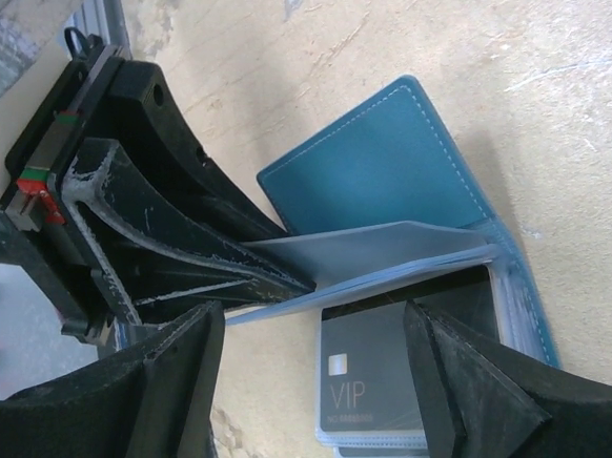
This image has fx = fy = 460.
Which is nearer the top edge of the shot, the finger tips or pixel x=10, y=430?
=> The finger tips.
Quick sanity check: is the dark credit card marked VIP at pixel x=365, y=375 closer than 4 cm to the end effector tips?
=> No.
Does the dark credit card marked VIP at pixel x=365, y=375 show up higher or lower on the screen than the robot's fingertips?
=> Lower.
